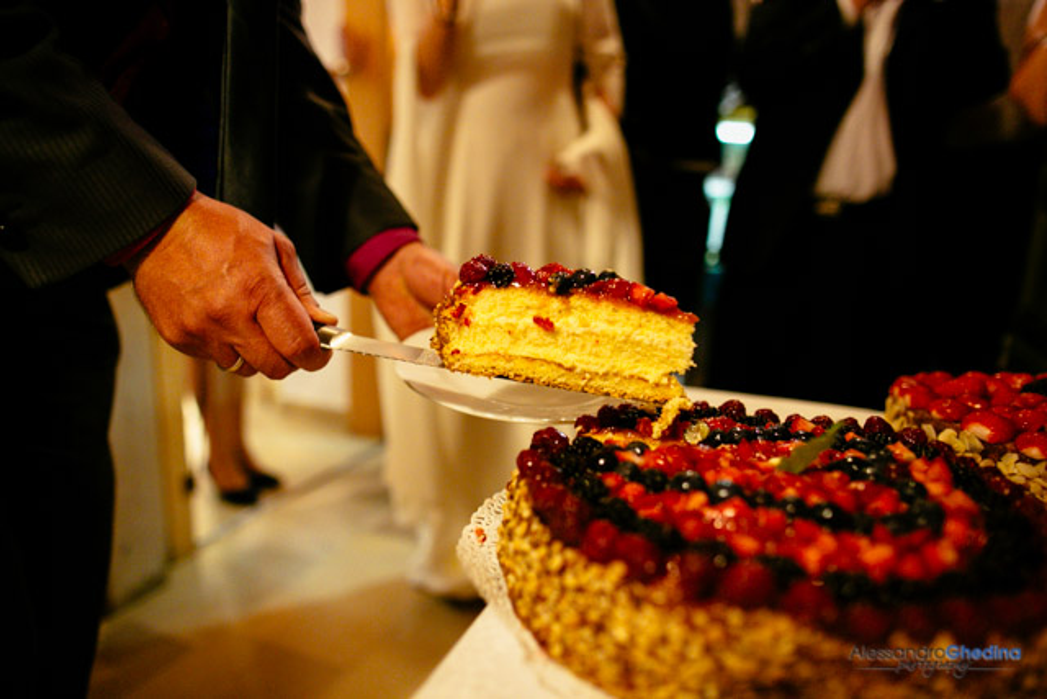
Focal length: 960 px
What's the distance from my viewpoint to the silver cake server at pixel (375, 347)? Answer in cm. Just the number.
49.6
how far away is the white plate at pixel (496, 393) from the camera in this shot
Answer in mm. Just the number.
550
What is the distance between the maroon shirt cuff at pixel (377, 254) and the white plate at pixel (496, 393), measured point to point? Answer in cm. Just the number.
13.0
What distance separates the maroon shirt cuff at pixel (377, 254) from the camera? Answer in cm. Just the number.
61.0
